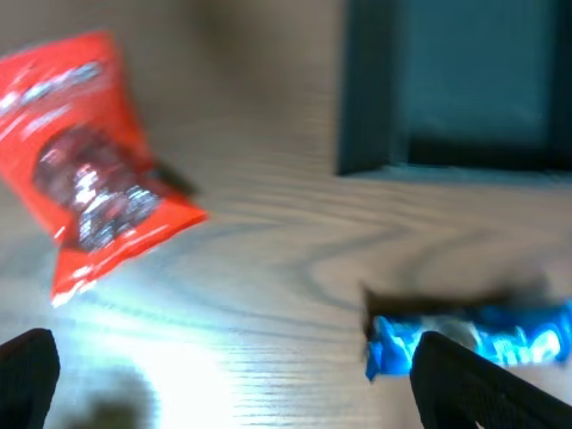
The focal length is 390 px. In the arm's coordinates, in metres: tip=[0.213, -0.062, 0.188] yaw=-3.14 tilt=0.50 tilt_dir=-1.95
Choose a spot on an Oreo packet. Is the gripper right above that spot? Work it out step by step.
Oreo packet: pixel (516, 335)
Spot straight below the gripper: (176, 261)
Gap right in the picture ~ 0.259 m
Gap up in the picture ~ -0.055 m
Picture right, in the arm's axes = (cos(yaw), sin(yaw)) = (cos(-3.14), sin(-3.14)) = (-1.000, -0.002)
Picture up, in the arm's axes = (-sin(yaw), cos(yaw)) = (0.002, -1.000)
Move = gap right * picture right + gap up * picture up = 0.259 * (-1.000, -0.002) + (-0.055) * (0.002, -1.000) = (-0.259, 0.054) m
Goal = tip + move = (0.213, -0.062) + (-0.259, 0.054) = (-0.046, -0.008) m
Distance to move = sqrt((-0.259)**2 + 0.054**2) = 0.265 m
Lined up (within 0.02 m)? 0.265 >= 0.02, so no
